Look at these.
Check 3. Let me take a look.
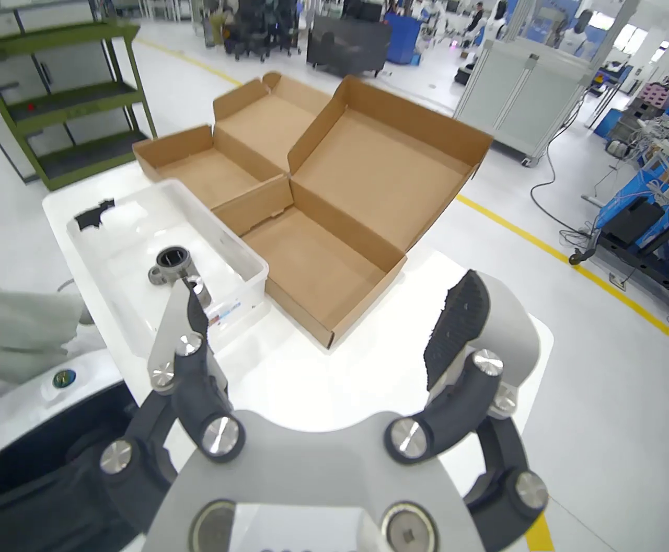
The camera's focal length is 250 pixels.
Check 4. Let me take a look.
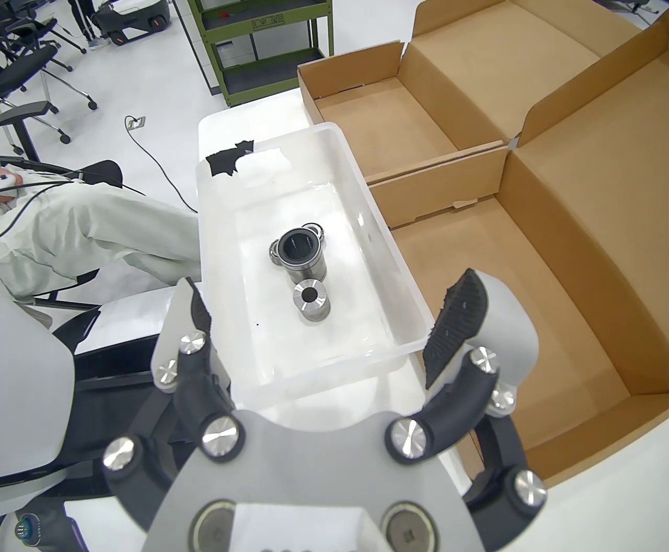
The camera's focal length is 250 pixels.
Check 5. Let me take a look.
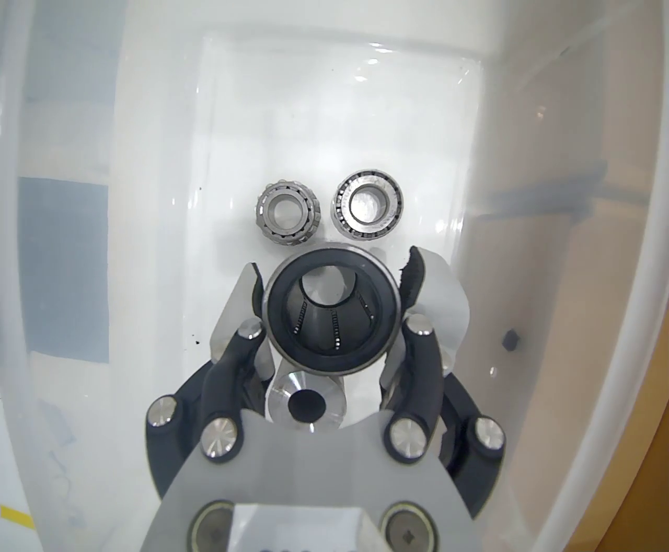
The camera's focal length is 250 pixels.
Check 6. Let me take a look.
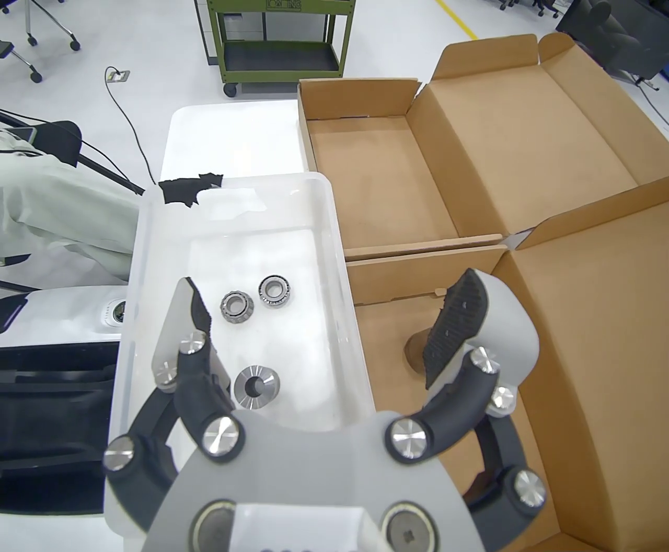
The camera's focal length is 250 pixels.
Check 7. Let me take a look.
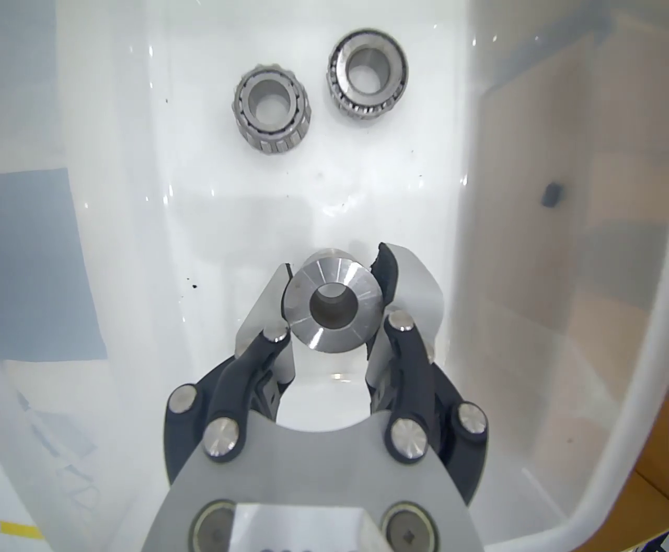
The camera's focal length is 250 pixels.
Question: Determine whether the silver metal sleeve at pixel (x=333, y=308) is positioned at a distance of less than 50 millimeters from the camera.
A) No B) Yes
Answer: A) No

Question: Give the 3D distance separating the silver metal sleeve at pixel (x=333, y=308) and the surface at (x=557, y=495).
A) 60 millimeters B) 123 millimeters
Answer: B) 123 millimeters

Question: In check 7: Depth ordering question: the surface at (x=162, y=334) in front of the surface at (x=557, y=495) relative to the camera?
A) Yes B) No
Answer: B) No

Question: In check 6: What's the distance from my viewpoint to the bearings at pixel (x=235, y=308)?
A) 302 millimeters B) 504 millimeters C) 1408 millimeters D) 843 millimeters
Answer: A) 302 millimeters

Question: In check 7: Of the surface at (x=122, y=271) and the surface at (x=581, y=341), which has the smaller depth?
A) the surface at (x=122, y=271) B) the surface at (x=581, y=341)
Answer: B) the surface at (x=581, y=341)

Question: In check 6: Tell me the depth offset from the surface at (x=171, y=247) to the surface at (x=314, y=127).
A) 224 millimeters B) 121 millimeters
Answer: B) 121 millimeters

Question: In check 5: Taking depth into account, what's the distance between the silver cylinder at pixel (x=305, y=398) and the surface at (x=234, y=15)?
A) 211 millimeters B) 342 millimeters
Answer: A) 211 millimeters

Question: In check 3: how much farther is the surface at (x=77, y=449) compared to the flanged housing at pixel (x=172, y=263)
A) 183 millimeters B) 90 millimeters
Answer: B) 90 millimeters

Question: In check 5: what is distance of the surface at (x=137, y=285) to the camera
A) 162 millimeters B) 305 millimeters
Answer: A) 162 millimeters

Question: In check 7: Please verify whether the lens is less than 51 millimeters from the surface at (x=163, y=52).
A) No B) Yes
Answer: A) No

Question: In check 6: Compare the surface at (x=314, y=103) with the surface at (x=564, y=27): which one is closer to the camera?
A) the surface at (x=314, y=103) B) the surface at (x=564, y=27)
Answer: A) the surface at (x=314, y=103)

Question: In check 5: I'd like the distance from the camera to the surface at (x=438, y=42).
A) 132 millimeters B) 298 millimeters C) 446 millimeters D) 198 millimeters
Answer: A) 132 millimeters

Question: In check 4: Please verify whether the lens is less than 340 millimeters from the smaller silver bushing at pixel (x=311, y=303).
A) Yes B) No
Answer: A) Yes

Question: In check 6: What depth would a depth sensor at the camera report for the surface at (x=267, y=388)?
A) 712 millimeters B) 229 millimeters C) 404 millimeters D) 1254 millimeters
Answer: B) 229 millimeters

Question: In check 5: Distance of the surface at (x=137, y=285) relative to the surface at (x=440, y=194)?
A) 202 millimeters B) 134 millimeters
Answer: A) 202 millimeters

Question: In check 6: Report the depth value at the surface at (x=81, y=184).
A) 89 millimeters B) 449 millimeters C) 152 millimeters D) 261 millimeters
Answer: B) 449 millimeters

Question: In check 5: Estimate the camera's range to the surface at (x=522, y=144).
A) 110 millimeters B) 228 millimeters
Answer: A) 110 millimeters

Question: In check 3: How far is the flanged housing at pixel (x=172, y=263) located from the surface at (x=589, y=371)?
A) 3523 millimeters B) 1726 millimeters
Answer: B) 1726 millimeters

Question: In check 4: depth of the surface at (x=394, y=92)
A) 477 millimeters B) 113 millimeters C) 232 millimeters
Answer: A) 477 millimeters

